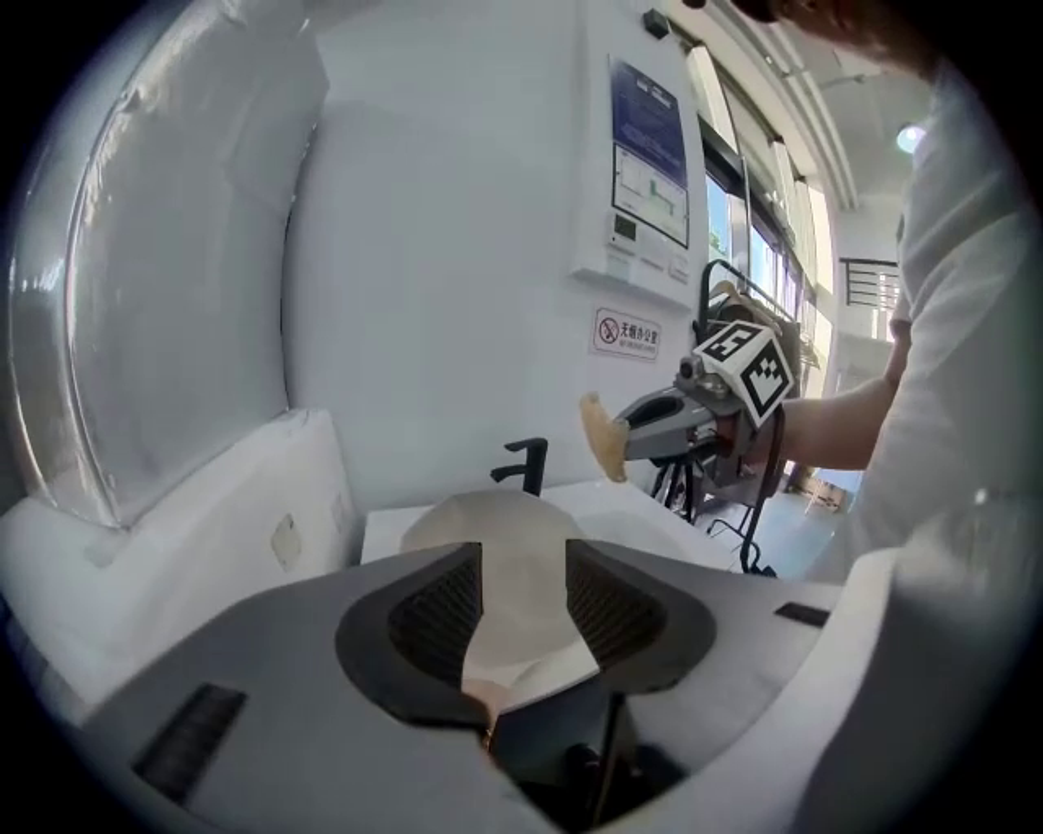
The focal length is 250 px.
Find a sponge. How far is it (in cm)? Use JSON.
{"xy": [605, 437], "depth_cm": 21.4}
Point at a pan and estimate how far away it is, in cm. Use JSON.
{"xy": [489, 520], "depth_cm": 45.9}
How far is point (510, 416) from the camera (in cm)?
57.1
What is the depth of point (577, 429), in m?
0.650
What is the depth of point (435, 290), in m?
0.438
